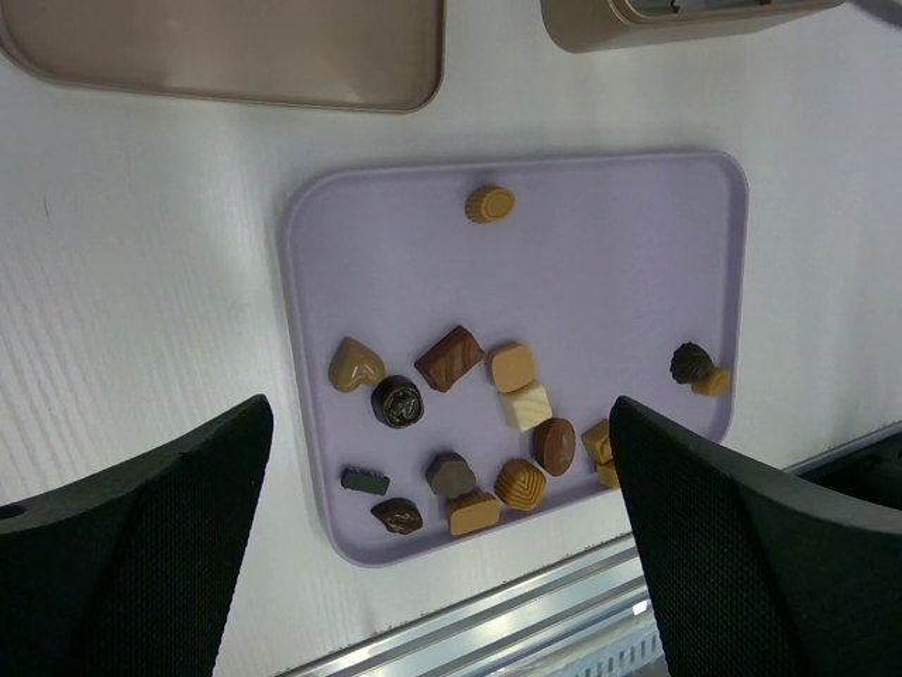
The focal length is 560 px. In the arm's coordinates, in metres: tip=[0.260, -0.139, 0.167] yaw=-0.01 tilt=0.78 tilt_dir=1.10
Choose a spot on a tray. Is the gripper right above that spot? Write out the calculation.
Tray: at (612, 267)
Spot straight below the gripper: (325, 324)
Gap right in the image ≈ 0.181 m
Gap up in the image ≈ 0.024 m
Image right, in the arm's axes = (cos(yaw), sin(yaw)) = (cos(-0.01), sin(-0.01)) = (1.000, -0.010)
Image up, in the arm's axes = (-sin(yaw), cos(yaw)) = (0.010, 1.000)
Move = gap right × image right + gap up × image up = 0.181 × (1.000, -0.010) + 0.024 × (0.010, 1.000) = (0.181, 0.022) m
New position = tip + move = (0.260, -0.139) + (0.181, 0.022) = (0.441, -0.117) m
Distance to move = √(0.181² + 0.022²) = 0.182 m
Lined up (within 0.02 m)? 0.182 ≥ 0.02, so no
